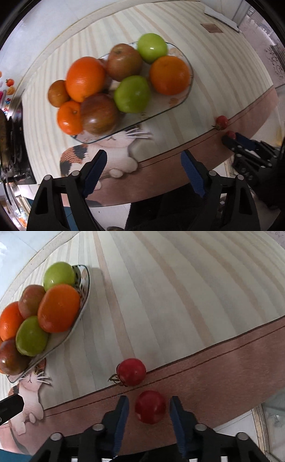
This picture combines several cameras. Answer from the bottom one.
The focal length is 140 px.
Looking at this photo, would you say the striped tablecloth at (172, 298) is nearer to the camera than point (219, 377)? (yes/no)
No.

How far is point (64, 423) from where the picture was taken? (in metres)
0.156 metres or so.

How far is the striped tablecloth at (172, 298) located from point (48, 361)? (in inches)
Estimated: 7.8 inches.

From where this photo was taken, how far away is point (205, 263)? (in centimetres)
It's 15.6 centimetres away.

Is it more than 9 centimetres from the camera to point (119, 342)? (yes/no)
Yes.

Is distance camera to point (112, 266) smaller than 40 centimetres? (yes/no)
Yes.

